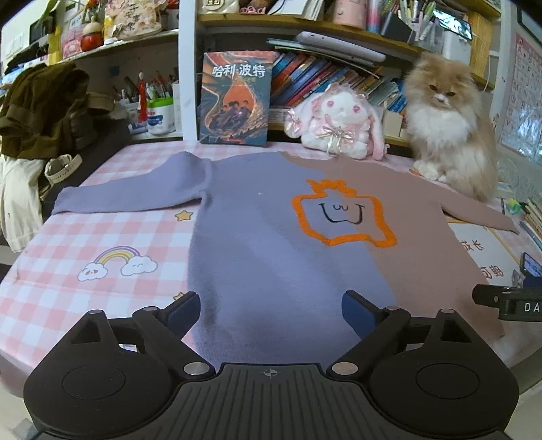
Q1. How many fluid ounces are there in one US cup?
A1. There are 8 fluid ounces in one US cup.

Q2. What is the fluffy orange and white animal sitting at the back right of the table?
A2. It is a long-haired cat.

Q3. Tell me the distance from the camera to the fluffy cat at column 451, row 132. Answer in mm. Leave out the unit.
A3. 410

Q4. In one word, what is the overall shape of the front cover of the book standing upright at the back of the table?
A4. Rectangular

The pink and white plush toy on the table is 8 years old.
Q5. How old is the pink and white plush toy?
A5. The plush toy is 8 years old.

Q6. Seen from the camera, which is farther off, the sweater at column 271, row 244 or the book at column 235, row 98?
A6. book

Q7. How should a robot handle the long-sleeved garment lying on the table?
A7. Grasp the fabric gently without snagging it.

